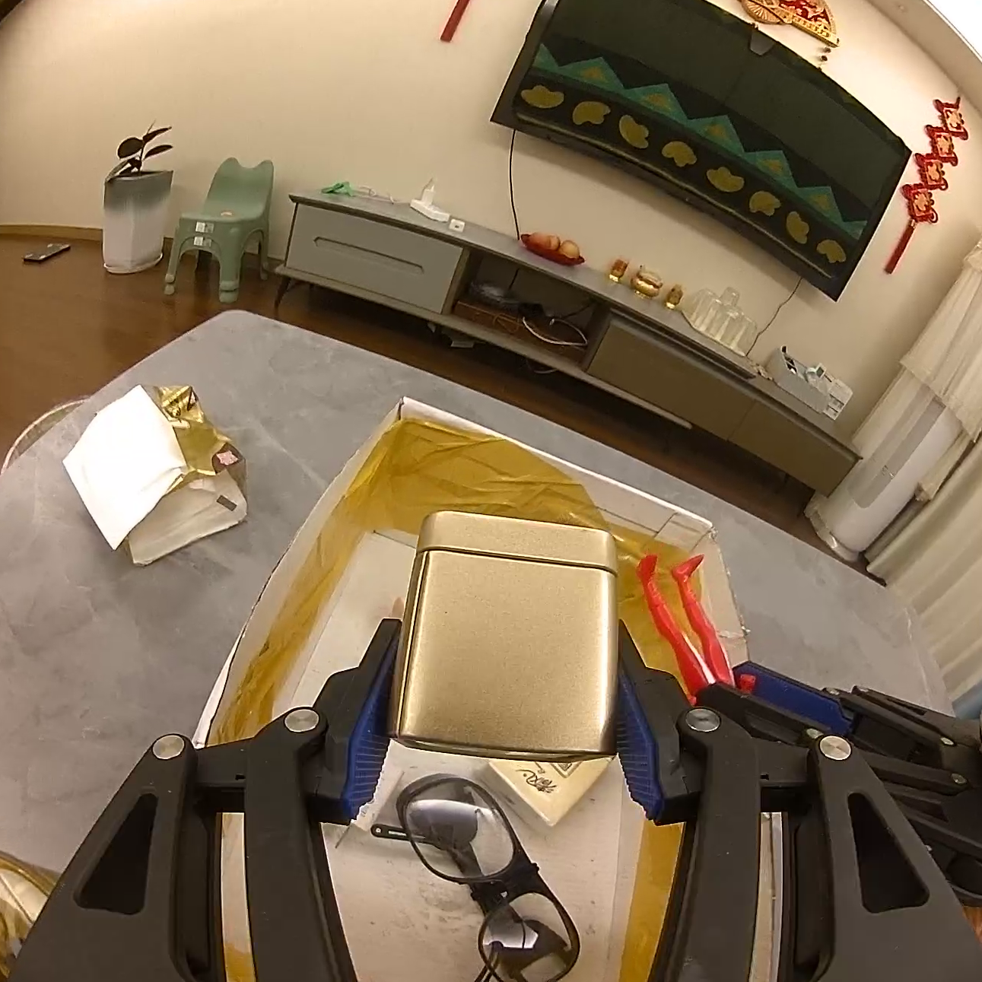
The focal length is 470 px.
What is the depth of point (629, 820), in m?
0.24
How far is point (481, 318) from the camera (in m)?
1.45
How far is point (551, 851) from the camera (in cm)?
21.8
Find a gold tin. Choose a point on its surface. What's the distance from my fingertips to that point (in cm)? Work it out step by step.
Where the fingertips would meet: pixel (500, 630), depth ≈ 13.1 cm
Gold tin: pixel (509, 629), depth ≈ 9.1 cm
Forward = object depth − fingertip depth = 9.1 − 13.1 = -4.0 cm
Right of the fingertips ≈ 0.2 cm
Down from the fingertips ≈ -1.1 cm
Straight-line distance = √(forward² + right² + down²) = √((-4.0)² + 0.2² + (-1.1)²) = 4.2 cm
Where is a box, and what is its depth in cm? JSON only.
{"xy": [288, 554], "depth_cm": 17.0}
